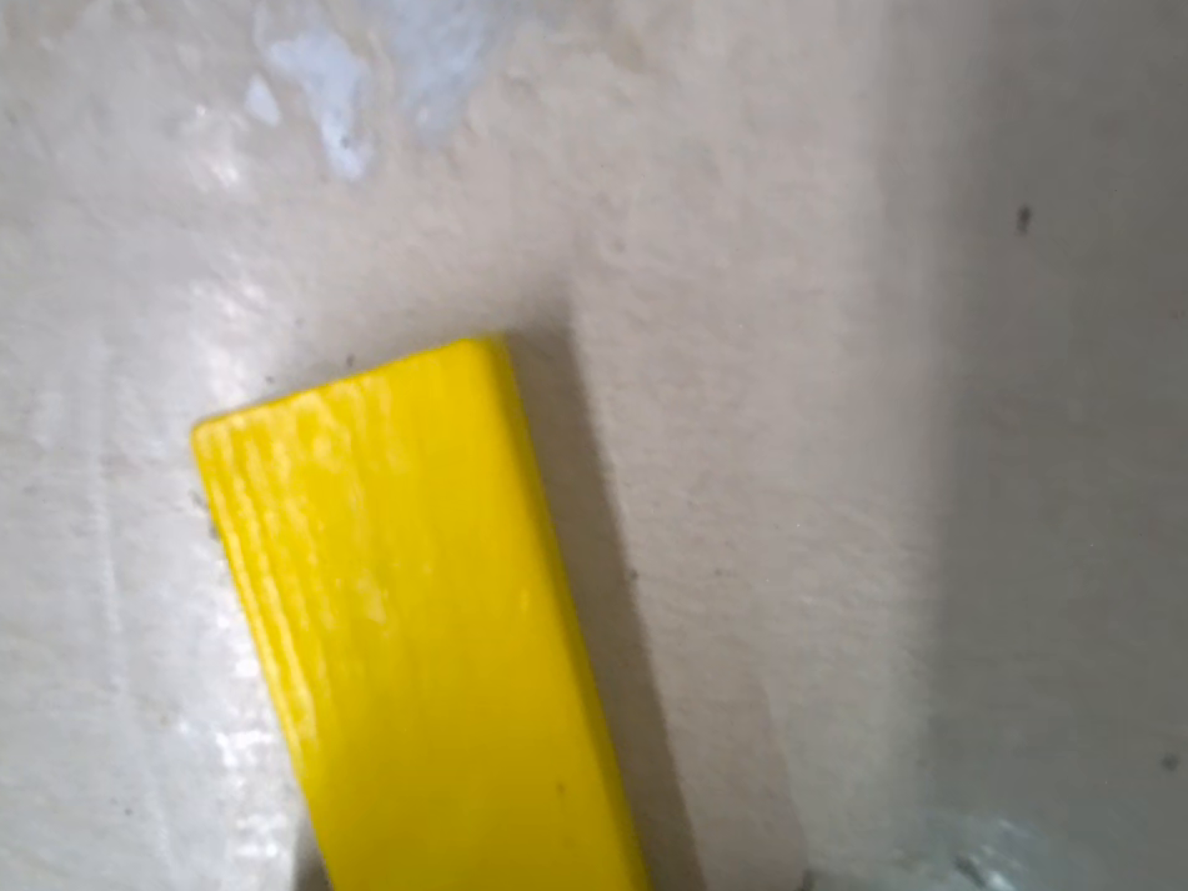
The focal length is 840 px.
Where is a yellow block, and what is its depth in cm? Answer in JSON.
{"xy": [377, 505], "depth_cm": 8.1}
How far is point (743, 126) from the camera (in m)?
0.087
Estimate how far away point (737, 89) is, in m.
0.086
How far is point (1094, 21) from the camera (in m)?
0.083
